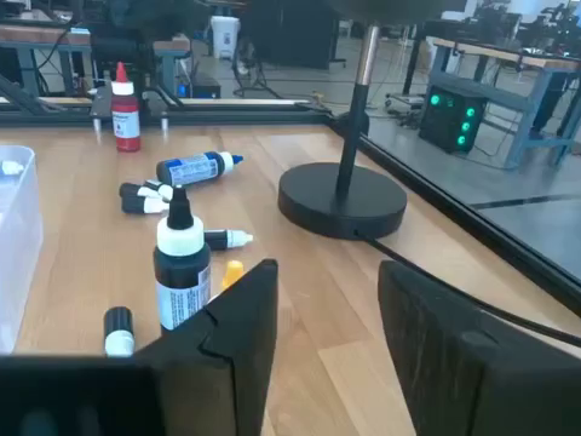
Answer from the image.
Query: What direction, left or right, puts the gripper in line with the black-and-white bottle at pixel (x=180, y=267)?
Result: That's left.
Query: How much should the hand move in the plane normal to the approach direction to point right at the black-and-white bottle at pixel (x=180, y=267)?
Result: Move the gripper 74 millimeters to the left and 51 millimeters down.
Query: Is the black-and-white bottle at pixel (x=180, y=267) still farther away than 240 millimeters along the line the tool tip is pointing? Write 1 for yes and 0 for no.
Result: 0
